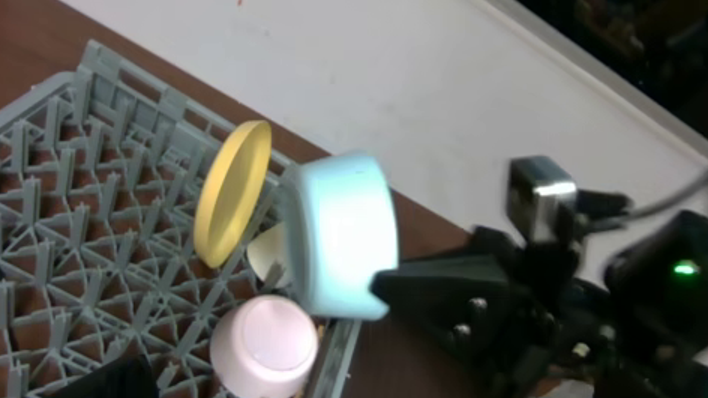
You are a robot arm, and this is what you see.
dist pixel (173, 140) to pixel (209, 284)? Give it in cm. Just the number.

22.3

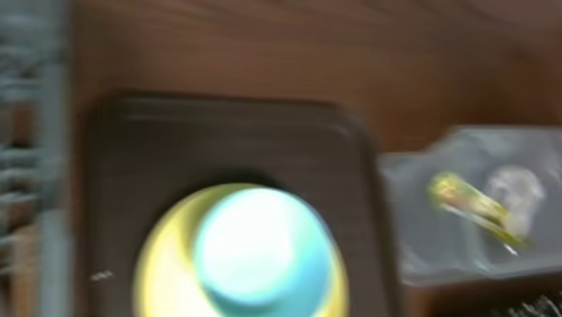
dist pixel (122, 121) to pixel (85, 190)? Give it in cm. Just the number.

7.0

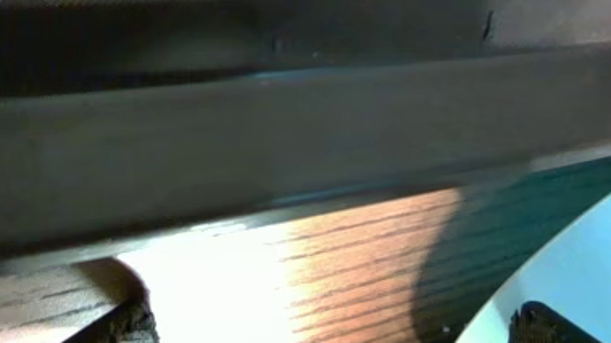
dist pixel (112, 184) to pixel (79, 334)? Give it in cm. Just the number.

3.0

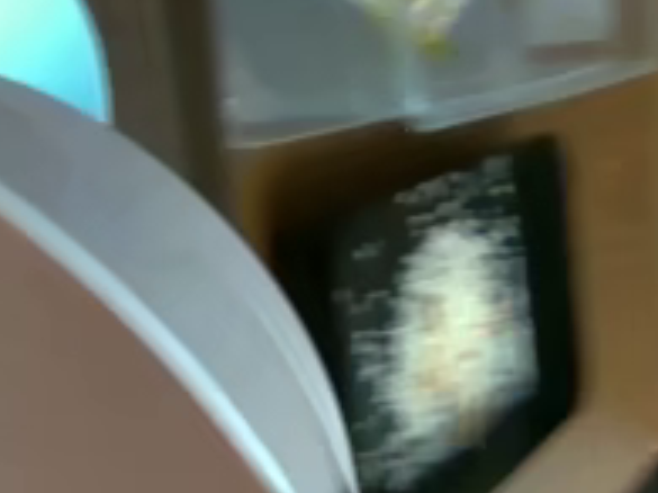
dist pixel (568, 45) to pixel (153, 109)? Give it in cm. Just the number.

33.9

